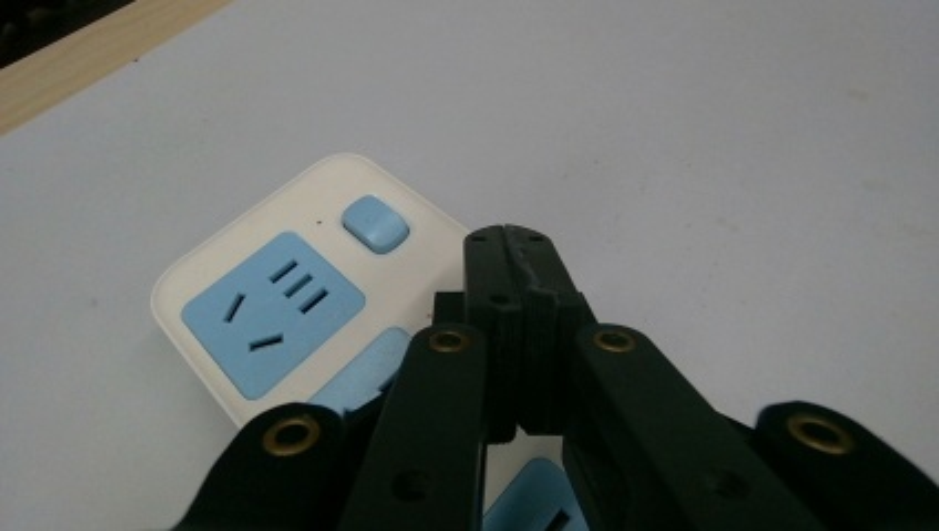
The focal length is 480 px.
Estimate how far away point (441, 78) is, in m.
0.197
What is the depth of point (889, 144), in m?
0.168
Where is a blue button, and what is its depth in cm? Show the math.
Pixel: (375, 224)
Edge pixels: (360, 239), (391, 208)
Size in the image = √((391 - 360)² + (239 - 208)²) = 44 px
Real size ≈ 1.2 cm
Distance from the camera = focal length · real size / size in the image = 480 · 1.2 / 44 = 13.1 cm
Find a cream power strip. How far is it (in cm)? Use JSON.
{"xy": [222, 275], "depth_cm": 12.1}
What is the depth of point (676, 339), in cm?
13.3
